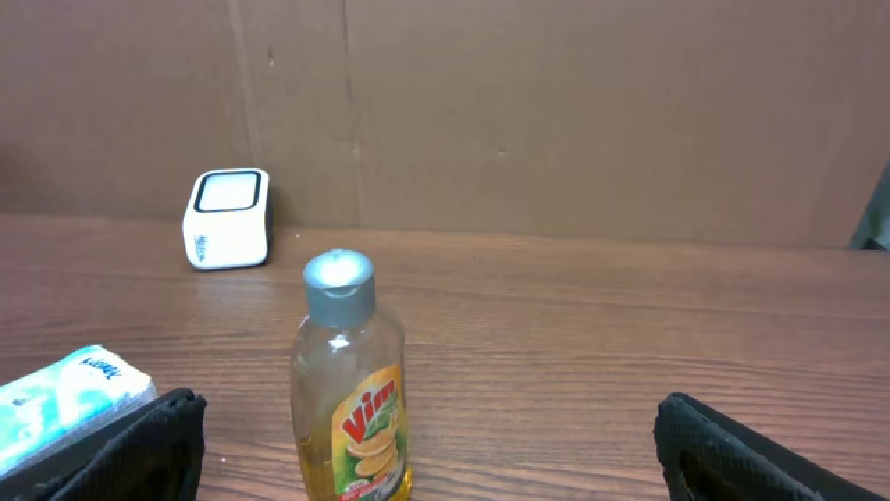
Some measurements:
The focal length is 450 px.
**Question:** Tell me if the teal packet is further right than the fingers.
A) No B) Yes
**Answer:** A

**Question:** Give me the side offset to the bottle, measured from the fingertips.
A) 4 cm left B) 4 cm right
**Answer:** A

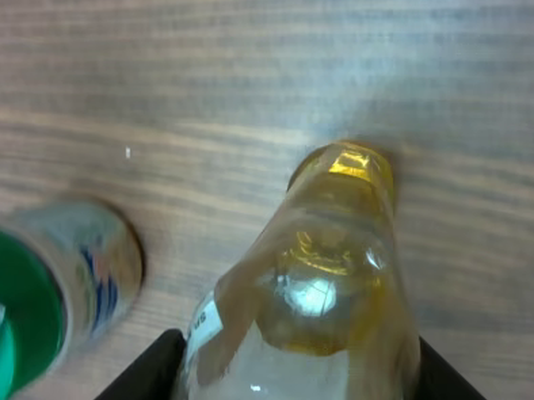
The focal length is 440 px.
**Question:** Tell me if the bottle at (49, 256) is further right than the fingers.
A) No B) Yes
**Answer:** A

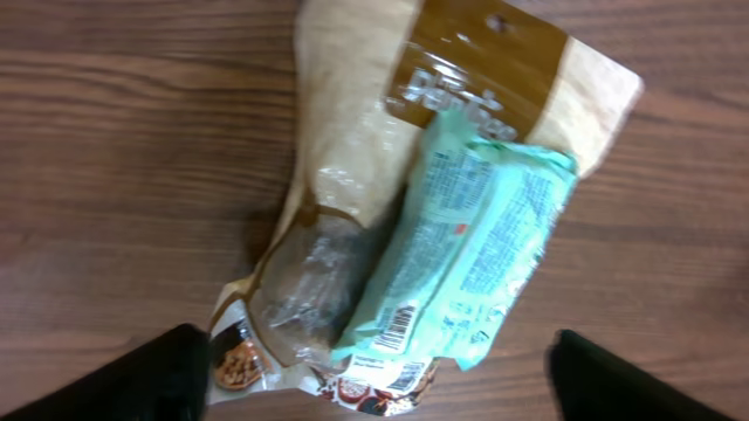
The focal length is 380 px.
**Question:** Tell me if the teal packet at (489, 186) is further right than the fingers.
A) No B) Yes
**Answer:** B

